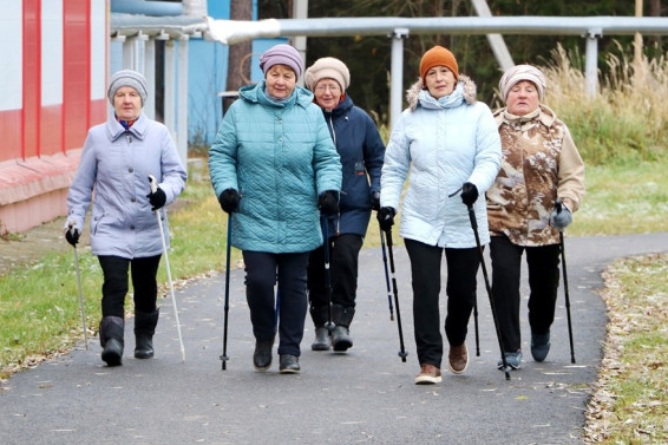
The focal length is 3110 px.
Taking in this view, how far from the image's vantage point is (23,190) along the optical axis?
29.9 meters

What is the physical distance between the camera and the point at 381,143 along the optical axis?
18.9 meters

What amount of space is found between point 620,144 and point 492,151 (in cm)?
2940

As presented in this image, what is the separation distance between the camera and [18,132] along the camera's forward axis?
3156 cm

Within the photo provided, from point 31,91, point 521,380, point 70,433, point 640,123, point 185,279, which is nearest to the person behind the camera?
point 70,433

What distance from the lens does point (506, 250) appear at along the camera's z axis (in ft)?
55.5

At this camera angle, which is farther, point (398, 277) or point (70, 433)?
point (398, 277)

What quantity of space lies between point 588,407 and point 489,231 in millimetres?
1921

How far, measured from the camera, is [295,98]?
16795 mm

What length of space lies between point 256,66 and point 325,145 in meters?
45.9

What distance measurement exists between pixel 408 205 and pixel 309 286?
267 centimetres

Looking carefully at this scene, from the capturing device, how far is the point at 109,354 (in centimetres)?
1703

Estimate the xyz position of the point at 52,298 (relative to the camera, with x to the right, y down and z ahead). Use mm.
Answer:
(-1963, 527, 21650)

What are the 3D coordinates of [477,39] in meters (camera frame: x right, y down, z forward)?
(3.40, -4.33, 73.67)

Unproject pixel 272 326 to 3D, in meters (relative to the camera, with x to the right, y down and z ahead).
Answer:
(-0.34, 0.57, 17.04)

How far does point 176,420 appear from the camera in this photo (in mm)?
14352

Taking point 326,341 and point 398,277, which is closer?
point 326,341

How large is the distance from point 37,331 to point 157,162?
205 cm

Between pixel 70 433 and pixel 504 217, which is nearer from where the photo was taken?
pixel 70 433

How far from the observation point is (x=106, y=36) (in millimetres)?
37780

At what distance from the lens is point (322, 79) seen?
1817 centimetres

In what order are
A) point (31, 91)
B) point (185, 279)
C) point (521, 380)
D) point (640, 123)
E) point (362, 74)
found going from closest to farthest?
point (521, 380), point (185, 279), point (31, 91), point (640, 123), point (362, 74)

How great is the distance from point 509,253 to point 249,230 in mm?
1428
